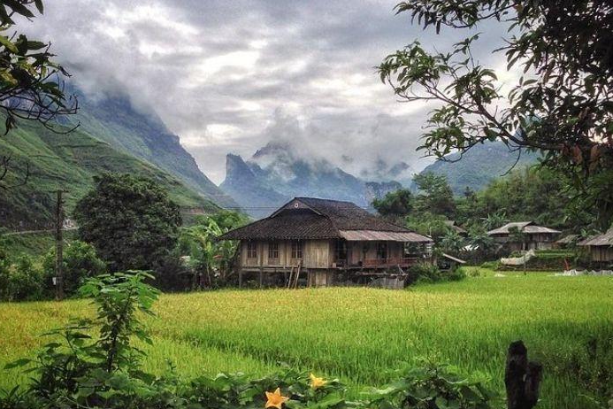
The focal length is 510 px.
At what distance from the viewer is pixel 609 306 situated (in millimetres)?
13931

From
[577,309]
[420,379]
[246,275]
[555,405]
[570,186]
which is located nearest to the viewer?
[420,379]

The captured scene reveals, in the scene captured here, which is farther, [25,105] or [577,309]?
[577,309]

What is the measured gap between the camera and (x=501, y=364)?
743cm

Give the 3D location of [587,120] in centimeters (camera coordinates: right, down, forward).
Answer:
(278, -83, 498)

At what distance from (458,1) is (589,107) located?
6.28 feet

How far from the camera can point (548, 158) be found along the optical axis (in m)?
6.09

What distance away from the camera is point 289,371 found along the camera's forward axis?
363 cm

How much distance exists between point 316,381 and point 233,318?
10.5 meters

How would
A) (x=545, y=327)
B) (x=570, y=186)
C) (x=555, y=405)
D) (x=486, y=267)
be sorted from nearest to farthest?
(x=555, y=405) < (x=570, y=186) < (x=545, y=327) < (x=486, y=267)

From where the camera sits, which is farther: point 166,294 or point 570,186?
point 166,294

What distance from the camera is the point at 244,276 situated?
3167 centimetres

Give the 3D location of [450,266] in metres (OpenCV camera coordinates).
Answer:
(9.94, 4.24, 34.76)

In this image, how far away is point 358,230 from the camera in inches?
1140

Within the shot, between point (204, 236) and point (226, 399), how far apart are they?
2856 cm

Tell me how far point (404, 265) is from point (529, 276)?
25.8ft

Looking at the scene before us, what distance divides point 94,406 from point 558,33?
5757 mm

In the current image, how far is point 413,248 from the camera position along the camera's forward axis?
44125 millimetres

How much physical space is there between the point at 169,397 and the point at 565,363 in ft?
19.1

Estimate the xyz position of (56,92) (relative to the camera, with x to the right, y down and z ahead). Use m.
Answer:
(-1.48, -0.66, 3.05)

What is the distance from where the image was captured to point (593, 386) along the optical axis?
19.7 feet

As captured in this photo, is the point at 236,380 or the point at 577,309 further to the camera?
the point at 577,309

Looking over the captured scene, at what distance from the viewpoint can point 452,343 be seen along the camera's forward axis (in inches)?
353
